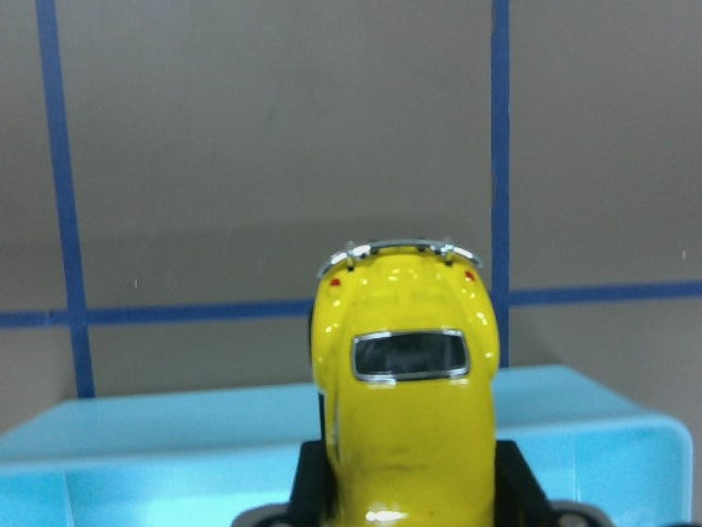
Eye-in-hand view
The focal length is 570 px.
Seen from the camera, the point at (152, 153) lies at a depth of 32 cm.
Judging by eye, the point at (315, 182) is 32 cm from the camera.
The point at (606, 469) has a depth from the camera of 31 cm.
The point at (152, 25) appears at a camera distance of 31 cm.
Seen from the camera, the point at (279, 480) lies at a depth of 34 cm.
The point at (663, 467) sits 26 cm from the camera.
The point at (606, 469) lies at a distance from the point at (586, 457) of about 2 cm.
The point at (152, 25) and the point at (315, 182) are 12 cm apart.
